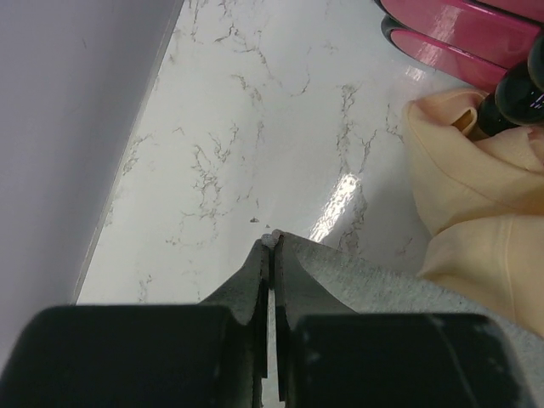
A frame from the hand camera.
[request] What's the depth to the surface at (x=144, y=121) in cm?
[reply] 36.4
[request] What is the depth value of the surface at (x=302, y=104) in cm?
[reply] 29.5
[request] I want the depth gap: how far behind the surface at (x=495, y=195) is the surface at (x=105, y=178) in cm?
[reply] 20.6
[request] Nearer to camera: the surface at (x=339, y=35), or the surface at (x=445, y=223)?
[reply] surface at (x=445, y=223)
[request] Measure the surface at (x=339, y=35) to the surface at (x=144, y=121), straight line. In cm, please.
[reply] 22.2
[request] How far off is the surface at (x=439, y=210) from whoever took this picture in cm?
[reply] 22.4
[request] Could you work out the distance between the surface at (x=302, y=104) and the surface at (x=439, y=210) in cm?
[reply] 14.6
